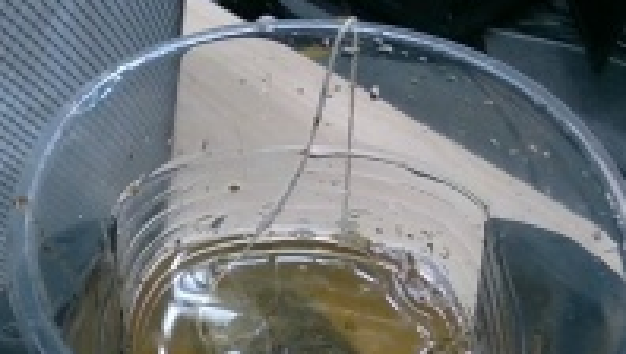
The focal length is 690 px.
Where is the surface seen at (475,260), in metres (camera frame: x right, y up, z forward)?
(0.027, -0.014, 0.119)

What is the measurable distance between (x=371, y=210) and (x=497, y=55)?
192.7cm

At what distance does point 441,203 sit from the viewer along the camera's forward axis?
0.411 feet

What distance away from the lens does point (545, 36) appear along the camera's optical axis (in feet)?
6.873

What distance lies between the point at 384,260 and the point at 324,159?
2.6cm

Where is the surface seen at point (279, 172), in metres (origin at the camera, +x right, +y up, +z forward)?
(-0.007, 0.001, 0.131)

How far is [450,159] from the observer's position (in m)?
0.118

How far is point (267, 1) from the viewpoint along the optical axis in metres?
1.853

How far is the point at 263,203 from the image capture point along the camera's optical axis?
0.135 m

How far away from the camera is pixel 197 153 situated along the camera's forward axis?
0.119m

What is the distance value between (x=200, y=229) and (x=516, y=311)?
0.060 metres

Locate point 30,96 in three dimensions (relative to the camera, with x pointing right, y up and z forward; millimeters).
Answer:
(-92, 26, 217)

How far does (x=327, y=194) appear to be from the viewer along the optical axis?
135 millimetres

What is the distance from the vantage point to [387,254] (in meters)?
0.140

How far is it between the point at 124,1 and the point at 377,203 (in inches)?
5.21

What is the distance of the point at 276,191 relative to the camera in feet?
0.438
